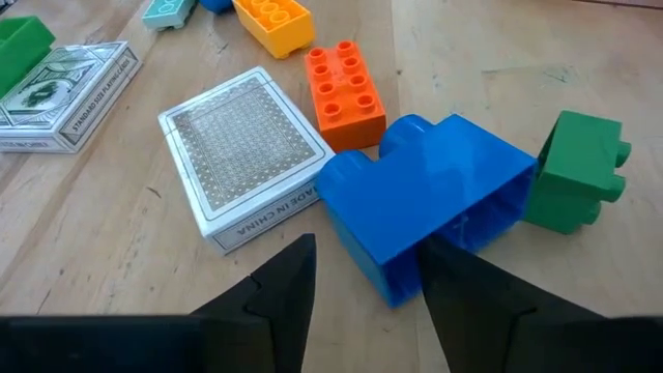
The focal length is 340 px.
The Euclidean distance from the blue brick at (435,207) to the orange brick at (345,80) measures 9.3 cm.
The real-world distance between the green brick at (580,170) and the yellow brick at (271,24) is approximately 20.0 cm.
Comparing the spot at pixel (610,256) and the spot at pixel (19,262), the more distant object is the spot at pixel (19,262).
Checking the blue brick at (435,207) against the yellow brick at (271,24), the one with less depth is the blue brick.
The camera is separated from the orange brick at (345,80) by 17.3 cm.
